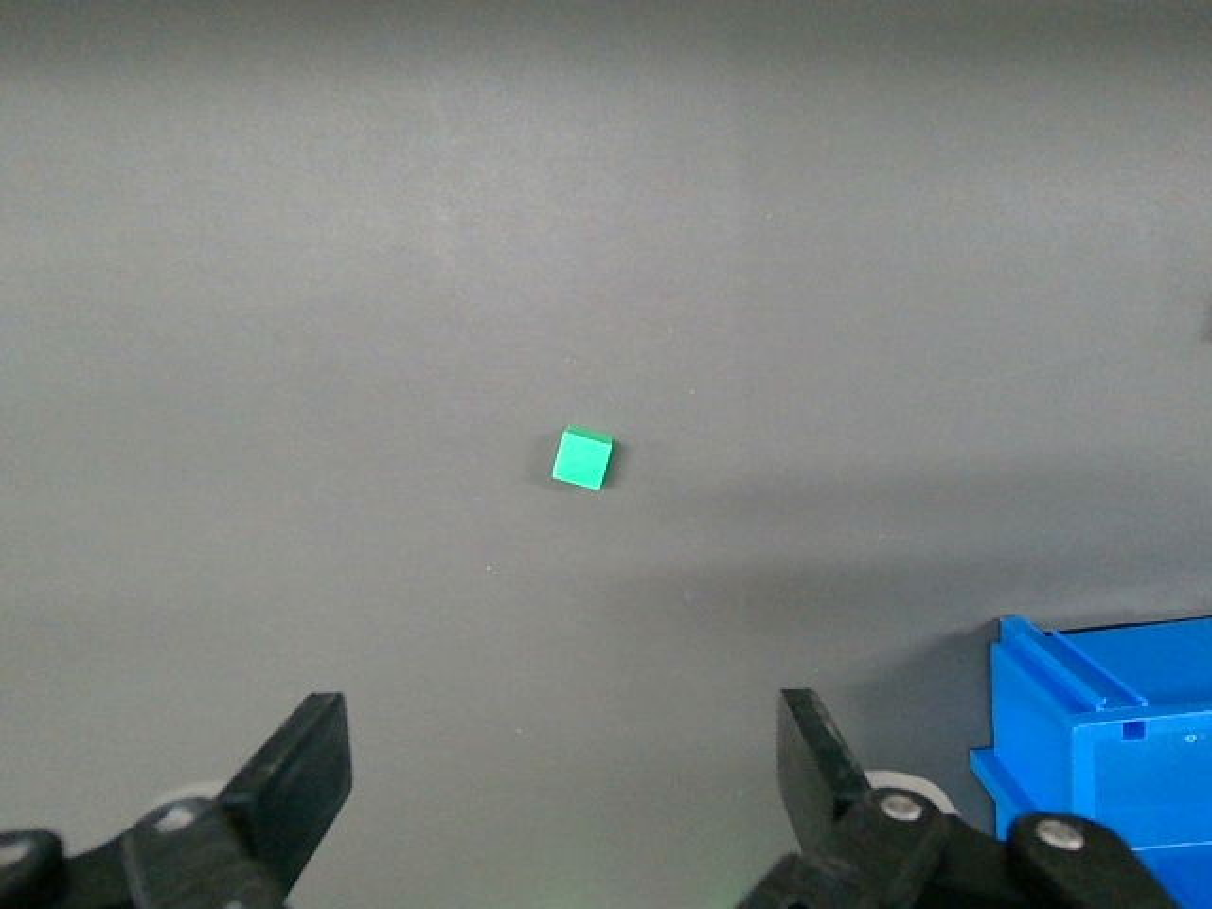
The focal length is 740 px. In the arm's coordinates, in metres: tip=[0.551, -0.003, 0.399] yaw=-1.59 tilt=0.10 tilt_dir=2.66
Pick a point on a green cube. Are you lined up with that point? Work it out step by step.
Green cube: at (582, 459)
Going straight down, the gripper lands at: (620, 452)
Offset right in the image ≈ -0.027 m
Offset up in the image ≈ 0.000 m
Image right, in the arm's axes = (cos(yaw), sin(yaw)) = (cos(-1.59), sin(-1.59)) = (-0.019, -1.000)
Image up, in the arm's axes = (-sin(yaw), cos(yaw)) = (1.000, -0.019)
Move = offset right · image right + offset up · image up = -0.027 · (-0.019, -1.000) + 0.000 · (1.000, -0.019) = (0.001, 0.027) m
New position = tip + move = (0.551, -0.003) + (0.001, 0.027) = (0.552, 0.024) m
Length of the move = √(0.001² + 0.027²) = 0.027 m
Lined up (within 0.02 m)? 0.027 ≥ 0.02, so no
